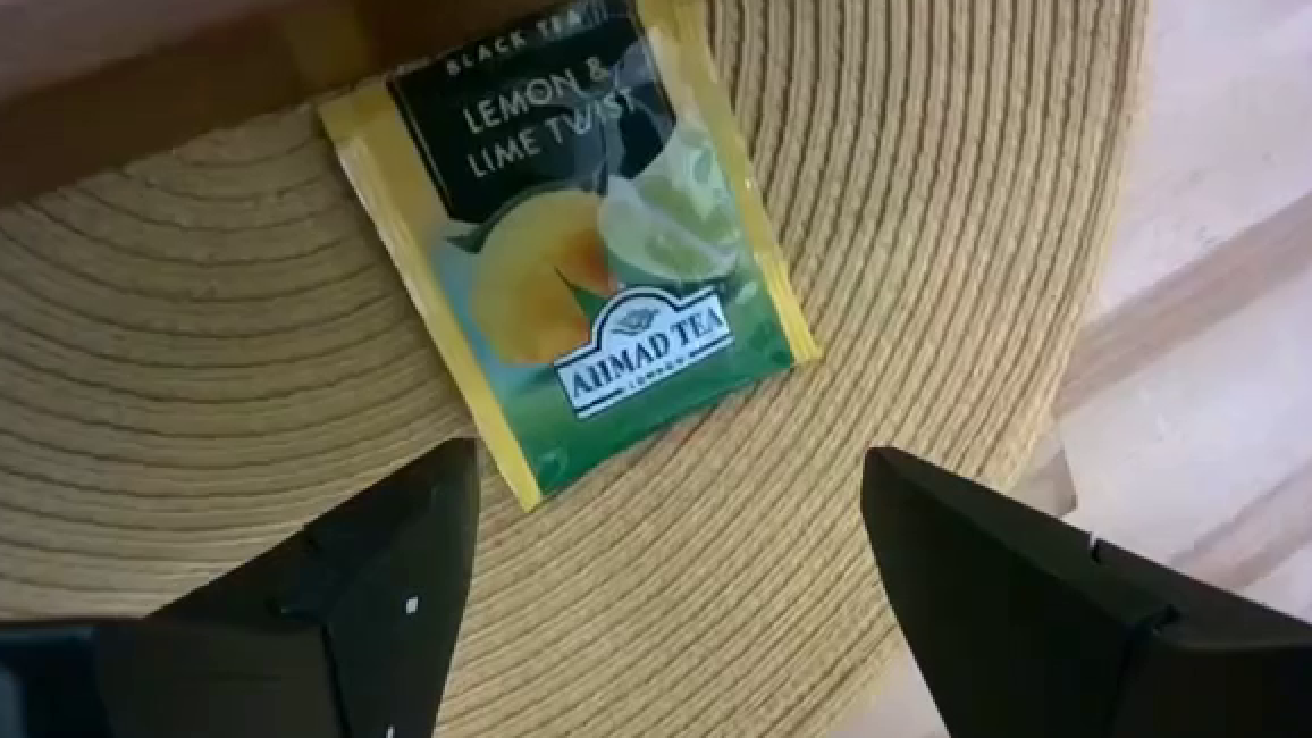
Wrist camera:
Q: the woven mat near <927, 273> or the green tea sachet near <573, 239> nearer to camera
A: The green tea sachet.
Q: would the green tea sachet near <573, 239> be more than 3 cm across
A: Yes.
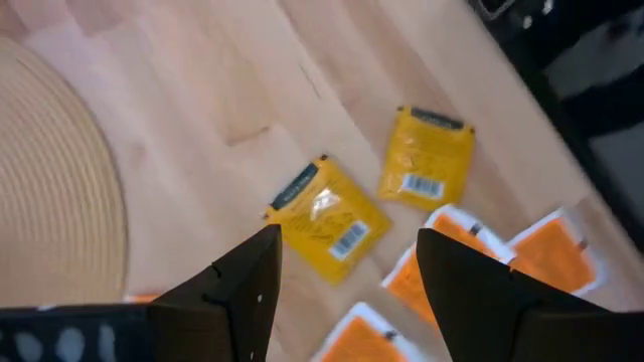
Q: would the yellow sachet near <327, 221> be more than 3.3 cm across
A: Yes.
